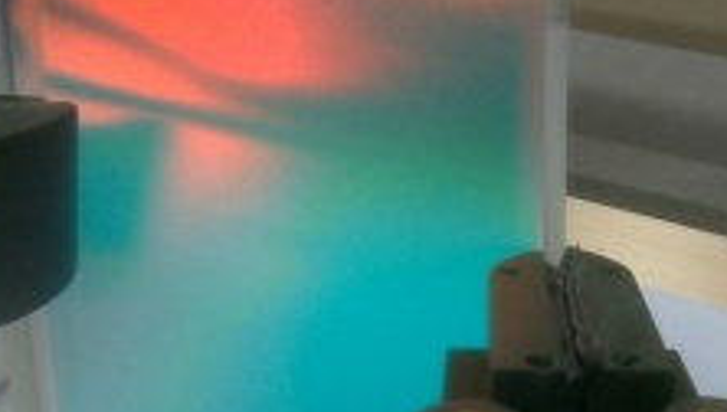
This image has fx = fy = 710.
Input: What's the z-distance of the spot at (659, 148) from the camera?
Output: Approximately 1.80 metres.
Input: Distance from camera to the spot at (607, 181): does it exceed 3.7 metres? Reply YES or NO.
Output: NO
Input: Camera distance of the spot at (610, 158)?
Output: Roughly 1.77 metres.
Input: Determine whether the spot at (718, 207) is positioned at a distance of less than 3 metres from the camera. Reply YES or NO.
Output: YES
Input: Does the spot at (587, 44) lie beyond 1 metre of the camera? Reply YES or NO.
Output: YES
